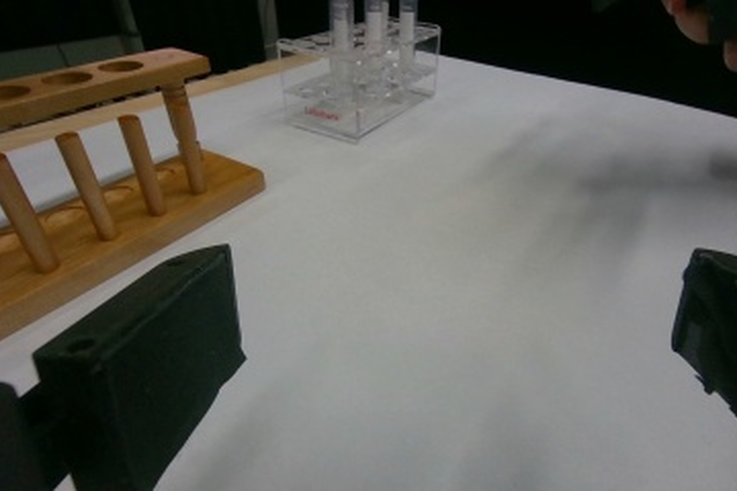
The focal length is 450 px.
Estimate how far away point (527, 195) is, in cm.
33.0
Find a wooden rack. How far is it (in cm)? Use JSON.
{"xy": [64, 246], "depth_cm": 23.2}
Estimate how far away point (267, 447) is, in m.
0.167
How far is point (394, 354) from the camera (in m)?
0.205
